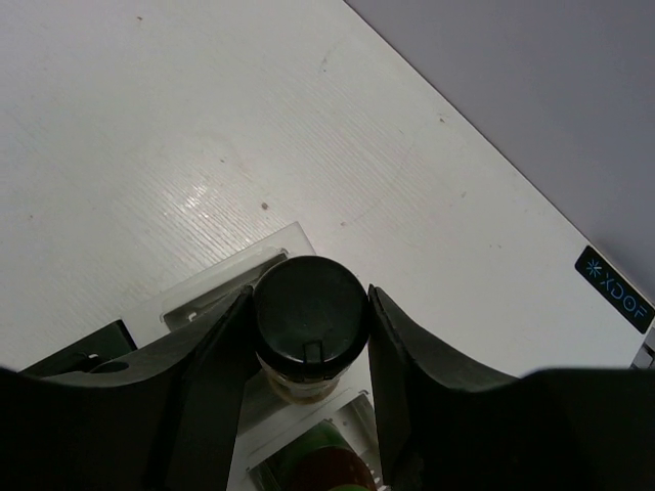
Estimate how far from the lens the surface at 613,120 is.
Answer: The surface at 613,120 sits about 31.9 cm away.
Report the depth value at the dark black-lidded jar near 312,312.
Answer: 12.8 cm or so.
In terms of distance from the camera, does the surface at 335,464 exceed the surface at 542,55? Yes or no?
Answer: No.
